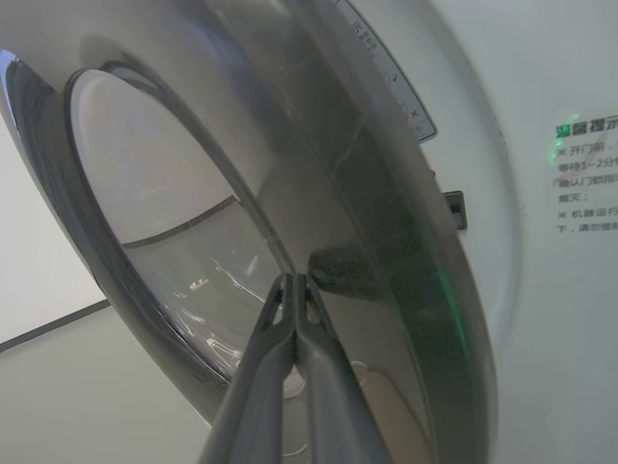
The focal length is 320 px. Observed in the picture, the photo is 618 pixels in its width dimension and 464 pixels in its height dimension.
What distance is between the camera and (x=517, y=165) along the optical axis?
4.53 inches

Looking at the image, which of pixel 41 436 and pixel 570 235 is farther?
pixel 41 436

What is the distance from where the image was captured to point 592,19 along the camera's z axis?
90mm

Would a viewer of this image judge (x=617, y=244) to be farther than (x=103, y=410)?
No

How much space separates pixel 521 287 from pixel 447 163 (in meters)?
0.059

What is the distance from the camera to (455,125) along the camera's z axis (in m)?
0.126

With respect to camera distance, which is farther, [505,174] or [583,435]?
[583,435]

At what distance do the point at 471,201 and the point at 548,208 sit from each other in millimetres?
28

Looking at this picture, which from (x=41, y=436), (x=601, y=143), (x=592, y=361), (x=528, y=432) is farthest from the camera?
(x=41, y=436)

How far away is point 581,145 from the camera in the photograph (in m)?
0.104

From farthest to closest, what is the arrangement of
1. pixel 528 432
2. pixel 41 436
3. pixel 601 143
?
pixel 41 436
pixel 528 432
pixel 601 143

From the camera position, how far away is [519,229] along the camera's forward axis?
0.125 metres

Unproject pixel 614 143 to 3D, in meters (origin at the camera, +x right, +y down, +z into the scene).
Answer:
(0.093, -0.027, 0.100)

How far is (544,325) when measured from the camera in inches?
5.40

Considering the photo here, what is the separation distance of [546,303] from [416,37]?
0.115 metres

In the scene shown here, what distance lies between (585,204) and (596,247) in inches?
0.66

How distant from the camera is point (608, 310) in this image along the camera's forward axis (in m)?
0.122

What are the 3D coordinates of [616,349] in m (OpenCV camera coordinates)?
(0.119, 0.045, 0.126)

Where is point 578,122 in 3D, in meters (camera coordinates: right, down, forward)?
(0.084, -0.034, 0.102)

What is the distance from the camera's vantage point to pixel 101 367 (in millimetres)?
921

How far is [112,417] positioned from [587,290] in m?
0.951

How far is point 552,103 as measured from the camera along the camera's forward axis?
4.05 inches

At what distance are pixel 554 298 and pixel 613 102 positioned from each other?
0.073 metres
